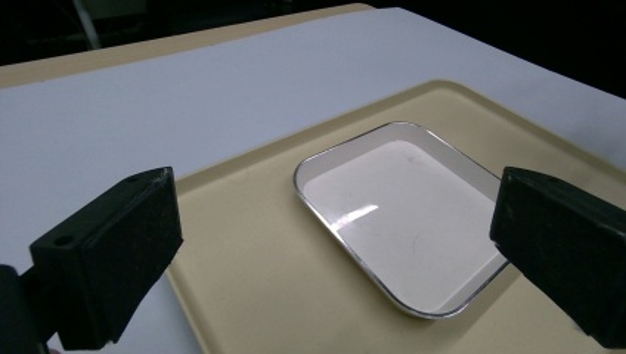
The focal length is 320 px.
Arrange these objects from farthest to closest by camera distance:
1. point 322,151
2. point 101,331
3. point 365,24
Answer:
point 365,24 → point 322,151 → point 101,331

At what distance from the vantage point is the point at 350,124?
0.33m

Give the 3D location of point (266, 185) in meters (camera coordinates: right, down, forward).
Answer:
(-0.038, 0.006, 0.265)

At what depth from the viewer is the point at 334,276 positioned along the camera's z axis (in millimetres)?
213

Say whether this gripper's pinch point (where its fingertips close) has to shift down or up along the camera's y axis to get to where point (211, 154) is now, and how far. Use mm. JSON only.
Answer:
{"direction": "up", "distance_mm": 23}

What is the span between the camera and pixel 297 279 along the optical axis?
209mm

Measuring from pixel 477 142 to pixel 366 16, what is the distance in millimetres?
353

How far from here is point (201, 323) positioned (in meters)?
0.18

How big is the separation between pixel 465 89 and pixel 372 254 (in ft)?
0.89

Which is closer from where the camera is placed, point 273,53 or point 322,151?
point 322,151

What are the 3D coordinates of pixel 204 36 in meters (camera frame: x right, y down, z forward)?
(-0.162, -0.210, 0.475)

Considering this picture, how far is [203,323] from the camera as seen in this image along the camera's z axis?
182mm

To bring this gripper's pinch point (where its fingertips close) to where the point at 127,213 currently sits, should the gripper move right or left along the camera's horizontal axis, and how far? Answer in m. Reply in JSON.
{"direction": "left", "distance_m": 0.050}

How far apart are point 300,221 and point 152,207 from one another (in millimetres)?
168

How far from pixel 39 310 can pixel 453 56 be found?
1.795 ft

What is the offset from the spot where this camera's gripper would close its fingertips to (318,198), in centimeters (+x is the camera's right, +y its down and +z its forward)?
(-0.6, 1.5, 14.8)

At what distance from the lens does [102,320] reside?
62 mm

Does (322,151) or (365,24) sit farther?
(365,24)

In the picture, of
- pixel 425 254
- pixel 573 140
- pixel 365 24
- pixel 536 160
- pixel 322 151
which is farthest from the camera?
pixel 365 24

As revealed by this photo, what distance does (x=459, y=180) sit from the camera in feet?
0.96

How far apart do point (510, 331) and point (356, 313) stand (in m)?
0.10

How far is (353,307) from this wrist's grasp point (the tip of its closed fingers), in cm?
12.0

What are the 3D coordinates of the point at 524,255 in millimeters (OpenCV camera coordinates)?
(55, 21, 83)

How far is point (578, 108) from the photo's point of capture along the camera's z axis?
40.9 centimetres

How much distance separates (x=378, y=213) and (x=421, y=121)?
5.77 inches

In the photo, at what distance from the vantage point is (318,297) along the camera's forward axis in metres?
0.20

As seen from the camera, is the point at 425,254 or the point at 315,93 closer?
the point at 425,254
